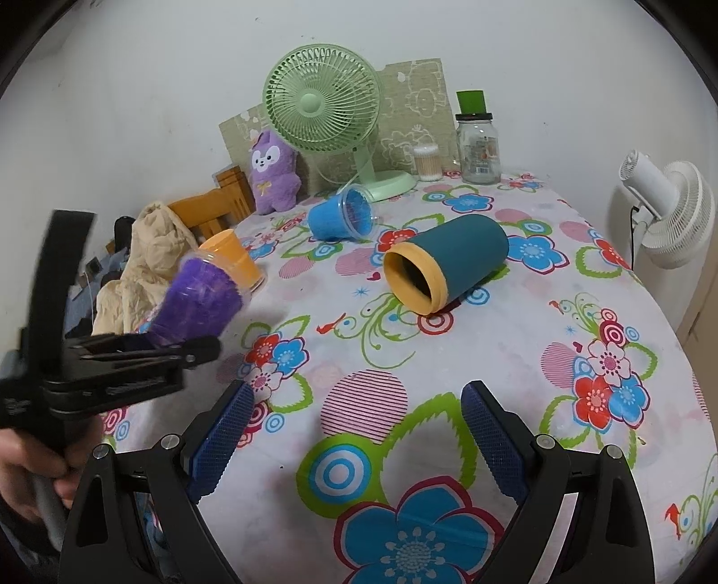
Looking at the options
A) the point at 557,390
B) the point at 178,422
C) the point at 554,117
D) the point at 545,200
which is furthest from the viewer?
the point at 554,117

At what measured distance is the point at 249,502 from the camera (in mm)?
132

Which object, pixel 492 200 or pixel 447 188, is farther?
pixel 447 188

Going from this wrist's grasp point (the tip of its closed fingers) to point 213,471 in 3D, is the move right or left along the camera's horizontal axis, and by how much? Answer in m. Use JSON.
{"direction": "left", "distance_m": 0.048}

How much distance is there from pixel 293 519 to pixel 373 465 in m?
0.06

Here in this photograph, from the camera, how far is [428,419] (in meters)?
0.15

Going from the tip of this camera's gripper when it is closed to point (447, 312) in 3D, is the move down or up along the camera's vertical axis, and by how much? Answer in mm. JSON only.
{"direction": "up", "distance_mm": 32}

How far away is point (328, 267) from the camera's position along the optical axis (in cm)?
33.0

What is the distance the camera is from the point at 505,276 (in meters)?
0.23

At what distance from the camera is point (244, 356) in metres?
0.24

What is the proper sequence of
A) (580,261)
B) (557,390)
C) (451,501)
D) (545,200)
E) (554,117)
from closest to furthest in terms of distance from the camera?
(451,501)
(557,390)
(580,261)
(545,200)
(554,117)

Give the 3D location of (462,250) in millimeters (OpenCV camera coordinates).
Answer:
(83, -44, 202)

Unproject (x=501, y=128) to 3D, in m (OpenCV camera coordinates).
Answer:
(0.332, -0.408, 0.468)

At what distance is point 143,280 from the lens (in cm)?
66.0

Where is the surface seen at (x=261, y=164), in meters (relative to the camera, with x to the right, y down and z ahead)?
(-0.225, -0.340, 0.567)

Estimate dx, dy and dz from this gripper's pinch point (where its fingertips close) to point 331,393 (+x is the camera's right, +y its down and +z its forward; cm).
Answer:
(-1.9, 2.4, 6.0)

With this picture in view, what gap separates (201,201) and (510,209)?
814mm

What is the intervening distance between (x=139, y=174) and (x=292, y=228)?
79.4 centimetres

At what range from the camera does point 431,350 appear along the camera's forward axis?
19.6 cm

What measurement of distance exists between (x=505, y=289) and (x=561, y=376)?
100 millimetres

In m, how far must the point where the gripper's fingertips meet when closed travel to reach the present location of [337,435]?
0.06

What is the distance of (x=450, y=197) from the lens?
427mm

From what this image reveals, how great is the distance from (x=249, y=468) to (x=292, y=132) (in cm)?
49.5

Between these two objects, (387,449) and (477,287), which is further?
(477,287)

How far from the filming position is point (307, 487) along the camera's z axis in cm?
13.7

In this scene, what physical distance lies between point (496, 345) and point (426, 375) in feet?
0.19
